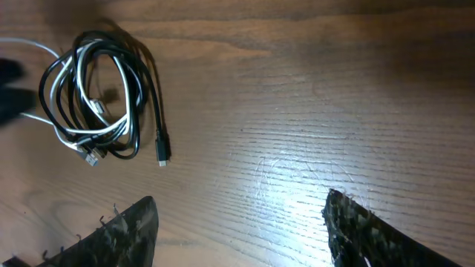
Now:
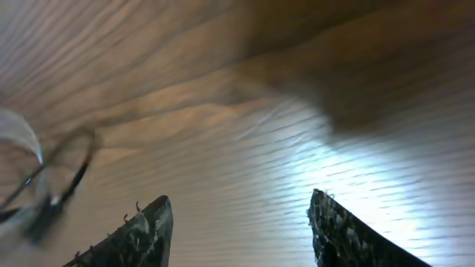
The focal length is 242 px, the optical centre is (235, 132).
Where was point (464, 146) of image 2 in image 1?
[378, 121]
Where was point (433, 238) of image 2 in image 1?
[340, 181]
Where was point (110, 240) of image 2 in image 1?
on the gripper
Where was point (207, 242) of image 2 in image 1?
[186, 152]
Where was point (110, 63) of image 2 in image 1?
out of view
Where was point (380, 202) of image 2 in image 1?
[317, 148]
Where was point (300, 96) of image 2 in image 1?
[291, 57]
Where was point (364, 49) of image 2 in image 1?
[343, 37]
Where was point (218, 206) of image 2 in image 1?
[205, 125]
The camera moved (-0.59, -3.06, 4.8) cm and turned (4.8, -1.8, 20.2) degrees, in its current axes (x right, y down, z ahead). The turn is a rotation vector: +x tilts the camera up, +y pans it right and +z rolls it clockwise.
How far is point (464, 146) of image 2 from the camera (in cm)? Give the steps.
Same point in image 1: (378, 121)
Lens distortion: small
Without the rotation = (378, 121) rotated by (-4.8, 1.8, -20.2) degrees = (378, 90)
Disparity in x = 378 - 464 = -86 px
Pixels from centre = 378 - 235 = 143 px
Depth = (focal length * move right - pixels from centre * move ahead) / disparity = (242 * (-0.59) - 143 * 4.8) / (-86) = (-142.78 - 686.4) / (-86) = -829.18 / (-86) = 9.6 cm
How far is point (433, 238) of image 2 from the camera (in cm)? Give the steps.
Same point in image 1: (340, 181)
Lens distortion: small
Without the rotation = (340, 181) rotated by (-4.8, 1.8, -20.2) degrees = (365, 161)
Disparity in y = 161 - 238 = -77 px
Pixels from centre = 161 - 132 = 29 px
Depth = (focal length * move down - pixels from centre * move ahead) / disparity = (242 * (-3.06) - 29 * 4.8) / (-77) = (-740.52 - 139.2) / (-77) = -879.72 / (-77) = 11.4 cm
